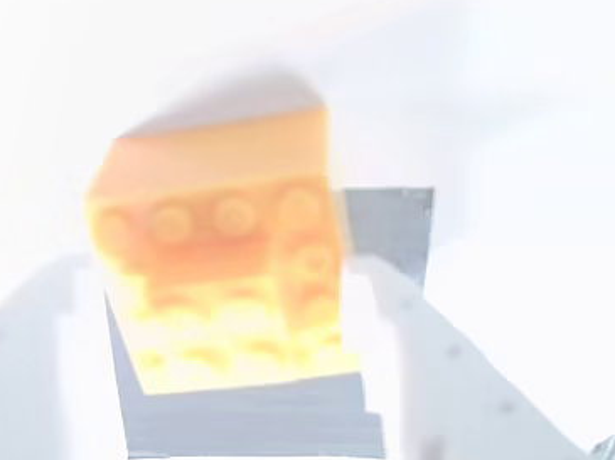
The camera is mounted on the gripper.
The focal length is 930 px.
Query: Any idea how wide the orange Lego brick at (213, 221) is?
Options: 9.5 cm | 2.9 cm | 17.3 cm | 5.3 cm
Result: 2.9 cm
